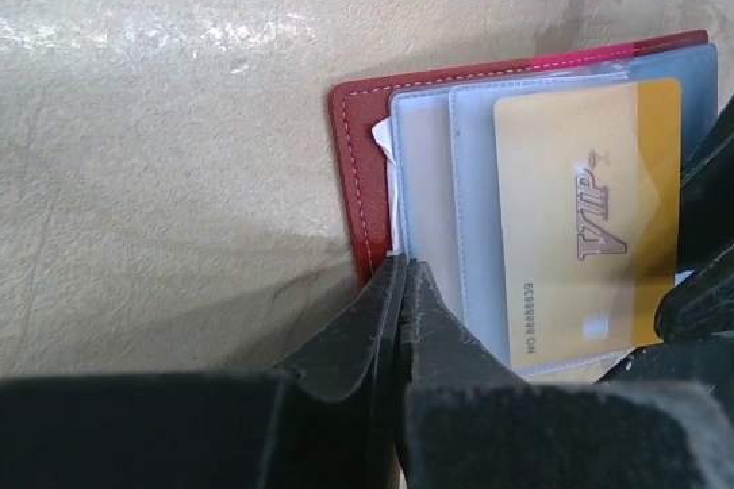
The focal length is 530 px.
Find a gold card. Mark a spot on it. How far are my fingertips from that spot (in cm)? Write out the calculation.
Where the fingertips would meet: pixel (405, 271), depth ≈ 14.8 cm
Gold card: pixel (590, 158), depth ≈ 15.0 cm
Ahead = object depth − fingertip depth = 15.0 − 14.8 = 0.2 cm
Right of the fingertips ≈ 5.3 cm
Down from the fingertips ≈ -3.2 cm
Straight-line distance = √(ahead² + right² + down²) = √(0.2² + 5.3² + (-3.2)²) = 6.2 cm
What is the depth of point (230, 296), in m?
0.122
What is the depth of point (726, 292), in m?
0.130
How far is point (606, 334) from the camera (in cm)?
16.5
